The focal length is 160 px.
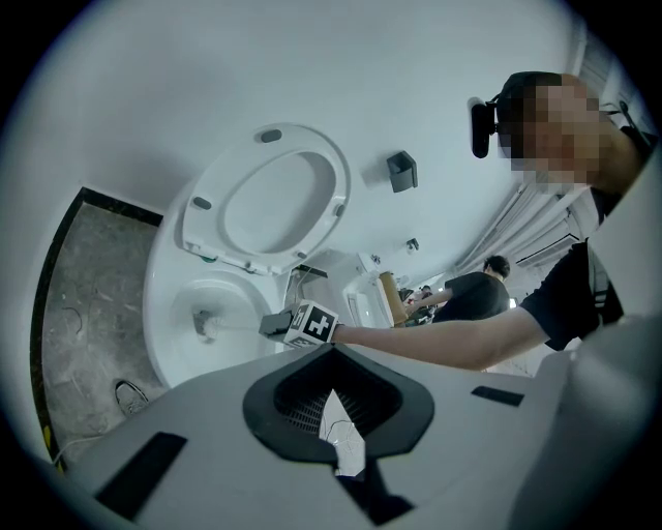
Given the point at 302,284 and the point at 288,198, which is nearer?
the point at 288,198

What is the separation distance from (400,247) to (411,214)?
2.087 feet

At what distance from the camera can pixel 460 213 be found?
1407mm

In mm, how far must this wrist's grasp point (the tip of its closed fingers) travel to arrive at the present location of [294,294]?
1268

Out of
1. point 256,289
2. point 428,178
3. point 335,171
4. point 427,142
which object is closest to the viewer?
point 335,171

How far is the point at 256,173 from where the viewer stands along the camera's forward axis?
27.8 cm

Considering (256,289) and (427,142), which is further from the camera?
(427,142)

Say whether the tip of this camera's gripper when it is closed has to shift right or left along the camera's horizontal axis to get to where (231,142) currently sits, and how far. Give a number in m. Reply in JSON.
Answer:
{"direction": "left", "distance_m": 0.184}

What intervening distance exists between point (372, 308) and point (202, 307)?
202.4 centimetres

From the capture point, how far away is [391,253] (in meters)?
1.829

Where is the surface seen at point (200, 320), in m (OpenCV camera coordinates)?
(-0.490, 0.219, 0.467)

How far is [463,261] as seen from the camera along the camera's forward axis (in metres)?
4.154

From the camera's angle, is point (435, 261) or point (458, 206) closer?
point (458, 206)

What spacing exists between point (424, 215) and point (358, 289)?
914 mm

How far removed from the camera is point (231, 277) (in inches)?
17.51

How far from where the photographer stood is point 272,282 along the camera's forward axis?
54.5 cm

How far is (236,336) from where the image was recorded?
18.81 inches

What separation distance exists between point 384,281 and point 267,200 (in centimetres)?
261.3

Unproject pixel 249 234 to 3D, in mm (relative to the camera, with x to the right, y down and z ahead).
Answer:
(-222, -77, 398)

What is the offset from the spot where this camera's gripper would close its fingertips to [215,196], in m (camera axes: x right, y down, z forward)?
(-0.241, -0.188, 0.152)

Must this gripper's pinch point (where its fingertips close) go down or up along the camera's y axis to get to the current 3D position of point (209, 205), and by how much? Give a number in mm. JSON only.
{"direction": "up", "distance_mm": 170}

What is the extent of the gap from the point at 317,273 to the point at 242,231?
1.110m

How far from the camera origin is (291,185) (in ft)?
1.169

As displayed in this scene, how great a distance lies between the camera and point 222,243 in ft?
1.171

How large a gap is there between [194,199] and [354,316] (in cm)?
117.0

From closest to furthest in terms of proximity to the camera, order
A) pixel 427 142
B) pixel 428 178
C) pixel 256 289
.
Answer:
1. pixel 256 289
2. pixel 427 142
3. pixel 428 178

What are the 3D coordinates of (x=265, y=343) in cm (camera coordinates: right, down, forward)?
(-21.6, 27.0, 46.3)
